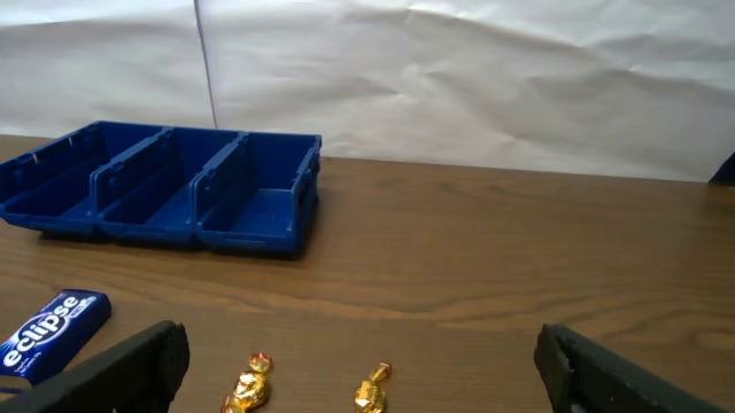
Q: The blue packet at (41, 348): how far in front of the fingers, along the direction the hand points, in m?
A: 0.100 m
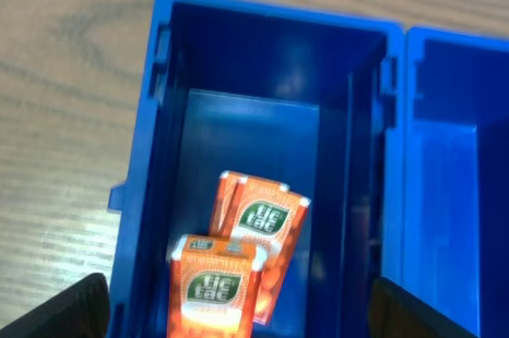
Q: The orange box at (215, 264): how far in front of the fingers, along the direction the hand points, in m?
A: 0.041 m
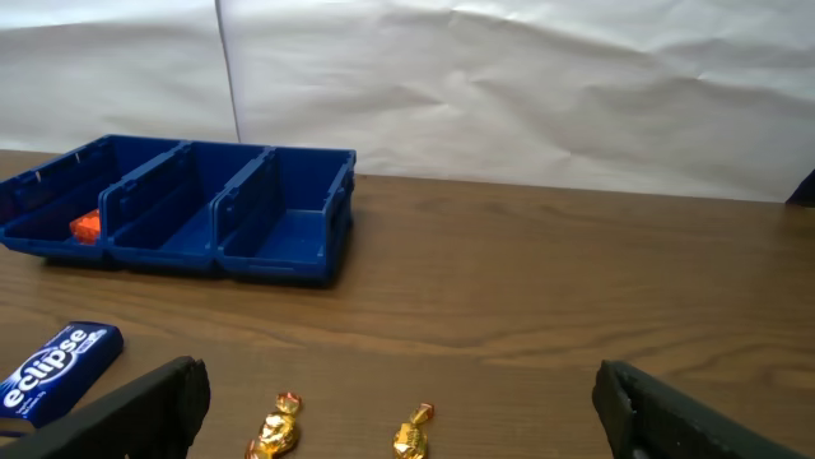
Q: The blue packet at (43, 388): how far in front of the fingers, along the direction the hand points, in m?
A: 0.100 m
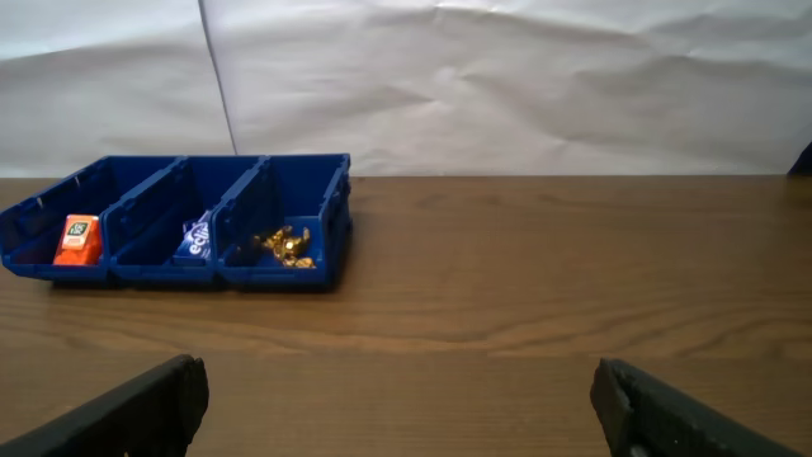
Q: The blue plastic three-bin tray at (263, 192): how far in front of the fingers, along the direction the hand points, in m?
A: 0.336 m
